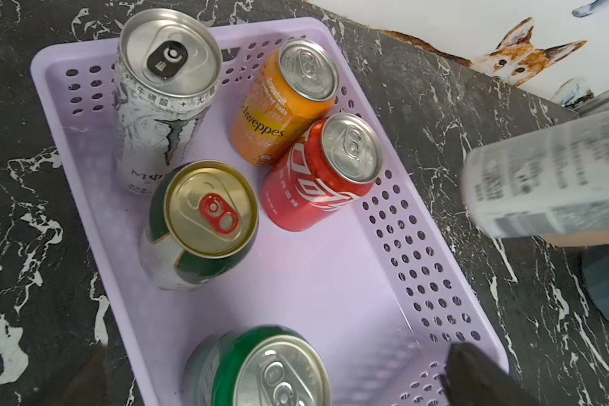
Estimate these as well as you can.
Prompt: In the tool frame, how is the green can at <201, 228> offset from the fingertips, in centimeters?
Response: It's 4.5 cm left, 3.0 cm down and 9.6 cm forward in the gripper's frame.

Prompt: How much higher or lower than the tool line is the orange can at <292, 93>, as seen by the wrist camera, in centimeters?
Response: Looks like 1.3 cm up.

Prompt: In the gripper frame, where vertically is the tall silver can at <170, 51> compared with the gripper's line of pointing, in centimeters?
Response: I'd say 5.2 cm up.

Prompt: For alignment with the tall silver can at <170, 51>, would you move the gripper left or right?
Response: Hmm, left.

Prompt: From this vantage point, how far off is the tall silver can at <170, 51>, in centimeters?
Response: About 19.1 cm.

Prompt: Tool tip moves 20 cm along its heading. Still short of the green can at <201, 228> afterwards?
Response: no

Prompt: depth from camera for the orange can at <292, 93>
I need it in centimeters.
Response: Its depth is about 26.3 cm.

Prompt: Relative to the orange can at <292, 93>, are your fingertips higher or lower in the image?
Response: The fingertips are lower in the image.

